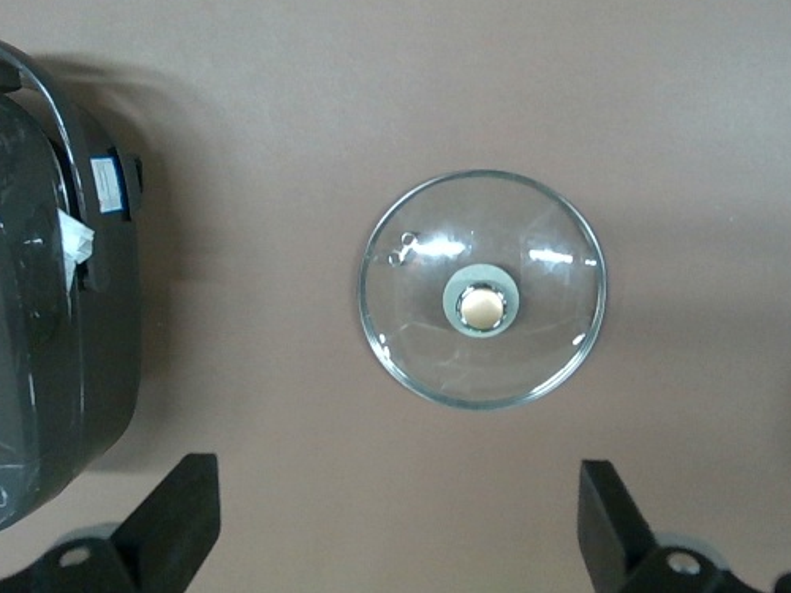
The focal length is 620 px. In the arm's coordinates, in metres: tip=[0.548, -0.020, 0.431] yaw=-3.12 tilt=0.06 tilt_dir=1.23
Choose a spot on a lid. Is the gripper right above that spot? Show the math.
Lid: pixel (484, 269)
Spot straight below the gripper: (437, 261)
Gap right in the picture ≈ 0.044 m
Gap up in the picture ≈ -0.005 m
Picture right, in the arm's axes = (cos(yaw), sin(yaw)) = (cos(-3.12), sin(-3.12)) = (-1.000, -0.022)
Picture up, in the arm's axes = (-sin(yaw), cos(yaw)) = (0.022, -1.000)
Move = gap right × picture right + gap up × picture up = 0.044 × (-1.000, -0.022) + (-0.005) × (0.022, -1.000) = (-0.044, 0.004) m
Goal = tip + move = (0.548, -0.020) + (-0.044, 0.004) = (0.504, -0.016) m
Distance to move = √((-0.044)² + 0.004²) = 0.044 m
Lined up (within 0.02 m)? 0.044 ≥ 0.02, so no
